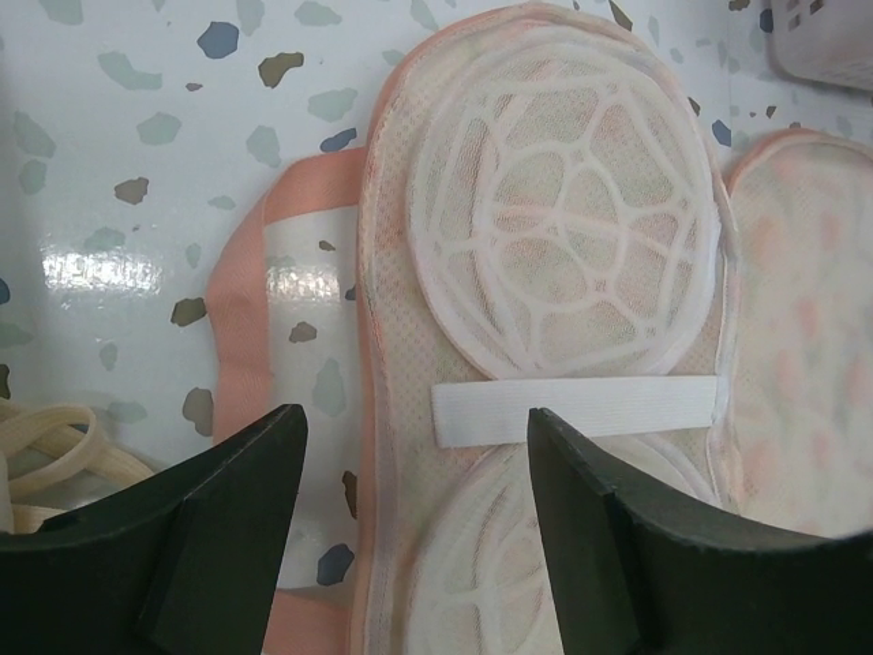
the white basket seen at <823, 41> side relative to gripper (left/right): right
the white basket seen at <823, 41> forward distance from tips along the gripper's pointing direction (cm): 20.5
